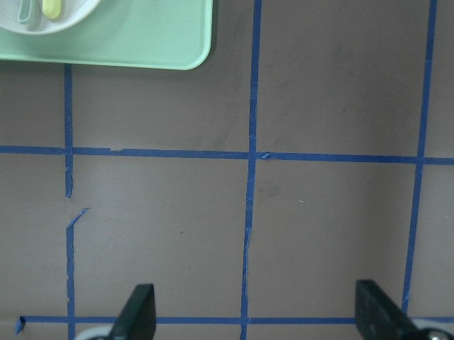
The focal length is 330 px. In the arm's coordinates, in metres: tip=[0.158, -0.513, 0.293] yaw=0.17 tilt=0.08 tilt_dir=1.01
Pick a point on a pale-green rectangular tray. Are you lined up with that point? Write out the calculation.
Pale-green rectangular tray: at (136, 33)
Where the gripper would land: (228, 203)
Error right in the picture ≈ -0.113 m
Error up in the picture ≈ 0.223 m
Picture right, in the arm's axes = (cos(yaw), sin(yaw)) = (cos(0.17), sin(0.17)) = (0.986, 0.169)
Picture up, in the arm's axes = (-sin(yaw), cos(yaw)) = (-0.169, 0.986)
Move = error right × picture right + error up × picture up = -0.113 × (0.986, 0.169) + 0.223 × (-0.169, 0.986) = (-0.149, 0.201) m
New position = tip + move = (0.158, -0.513) + (-0.149, 0.201) = (0.009, -0.312) m
Length of the move = √((-0.149)² + 0.201²) = 0.250 m
Lined up (within 0.02 m)? 0.250 ≥ 0.02, so no
